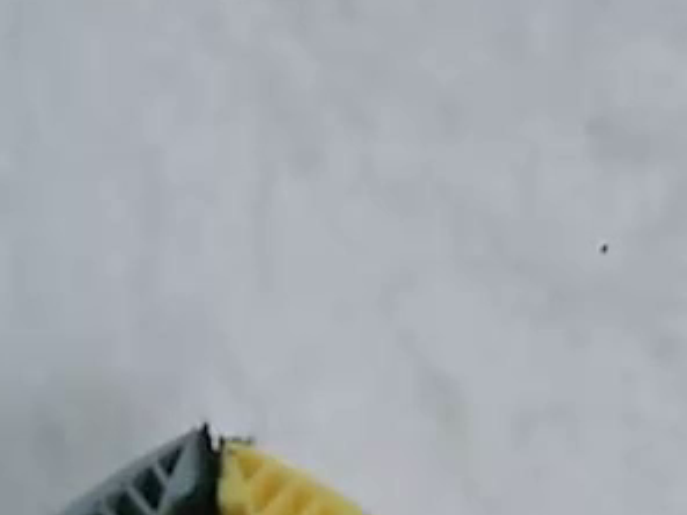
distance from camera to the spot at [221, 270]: 5.7 in
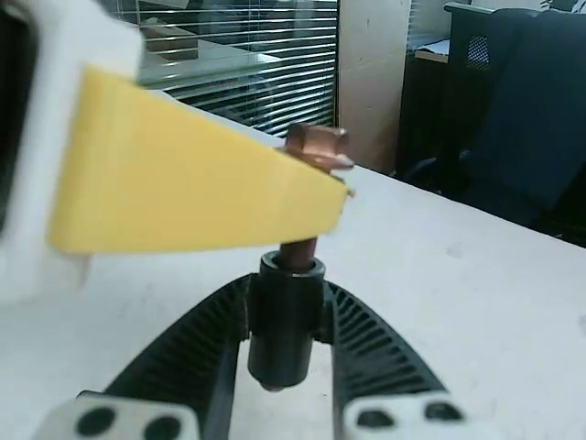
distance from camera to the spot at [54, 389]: 9.1 in
